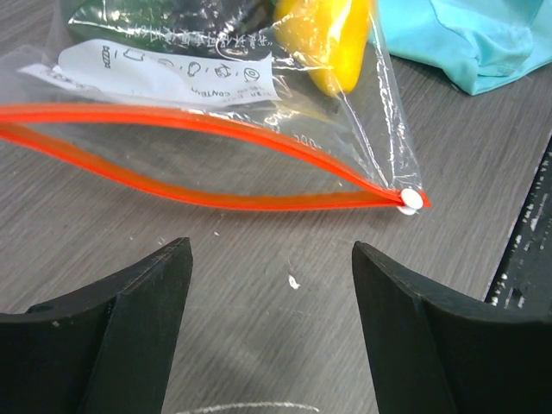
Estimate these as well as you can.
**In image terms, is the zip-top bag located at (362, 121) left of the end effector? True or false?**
false

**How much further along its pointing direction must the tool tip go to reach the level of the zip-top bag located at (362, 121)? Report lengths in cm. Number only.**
14.1

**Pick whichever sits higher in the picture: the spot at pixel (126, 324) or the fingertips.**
the fingertips

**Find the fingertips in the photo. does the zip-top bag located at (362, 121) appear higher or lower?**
higher

